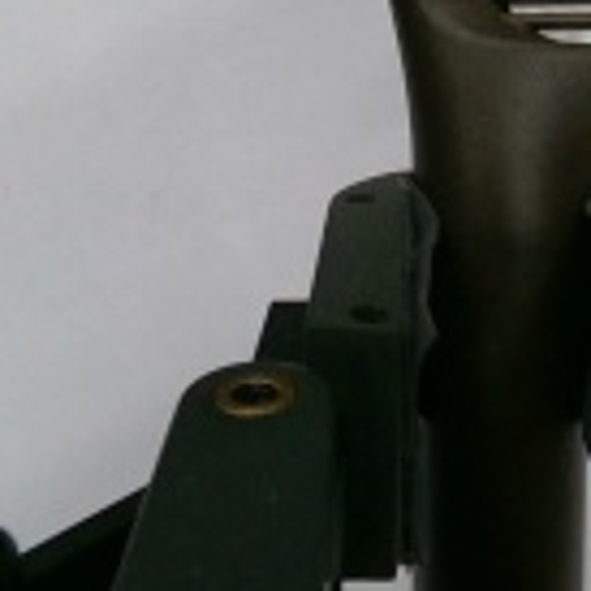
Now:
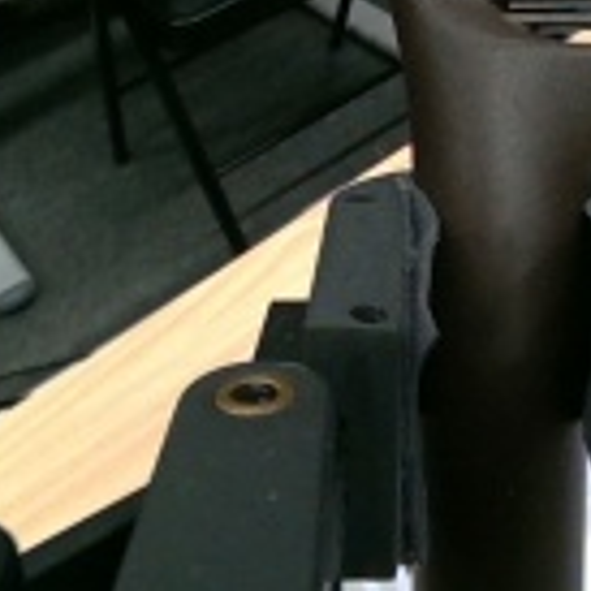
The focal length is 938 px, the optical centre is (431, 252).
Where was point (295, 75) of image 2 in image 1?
out of view
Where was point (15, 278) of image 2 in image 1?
out of view
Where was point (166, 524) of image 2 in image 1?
on the gripper
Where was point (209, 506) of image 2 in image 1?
on the gripper
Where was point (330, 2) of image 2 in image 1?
out of view
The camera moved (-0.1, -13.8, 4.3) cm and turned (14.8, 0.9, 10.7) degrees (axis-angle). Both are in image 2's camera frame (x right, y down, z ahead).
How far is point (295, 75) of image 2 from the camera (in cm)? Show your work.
Same point in image 1: out of view, so can't triangulate
Depth by eye ≈ 154.0 cm
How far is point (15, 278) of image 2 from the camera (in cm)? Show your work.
Same point in image 1: out of view, so can't triangulate
Depth by eye ≈ 126.5 cm
